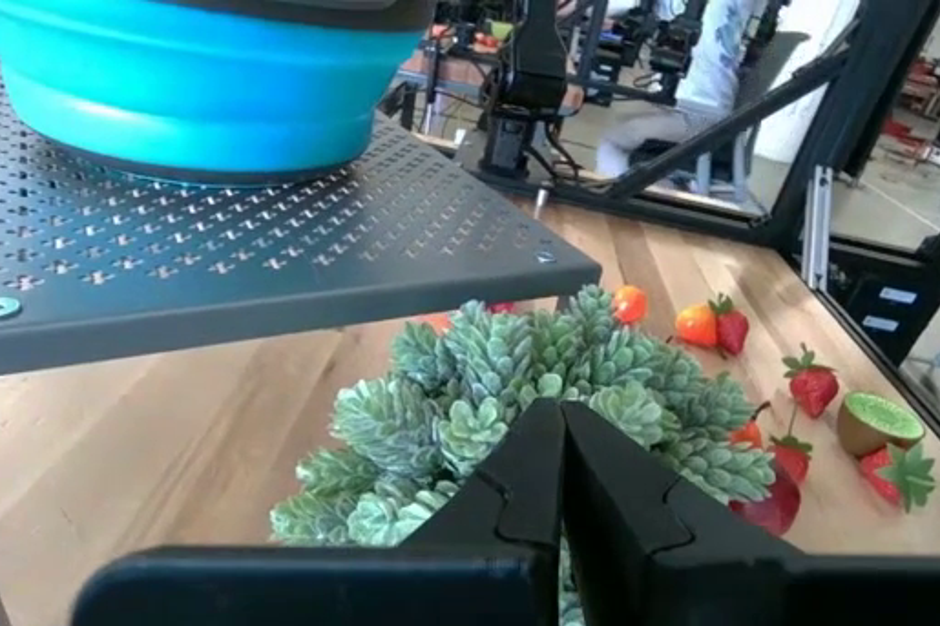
Relative to my fingertips, how far to the side is the blue bowl @ (208, 92) (m)?
0.112 m to the left
how far is the hand from the brownish-green kiwi @ (877, 422) at the finger tips
Measure in m.
0.395 m
Euclidean distance, fingertips → the perforated metal stand @ (86, 263) (m)?
0.157 m
you need to point at the blue bowl @ (208, 92) - up or down in your camera picture?
Up
tcp to the blue bowl @ (208, 92) along the approach axis, how far
Measure in m.
0.123 m
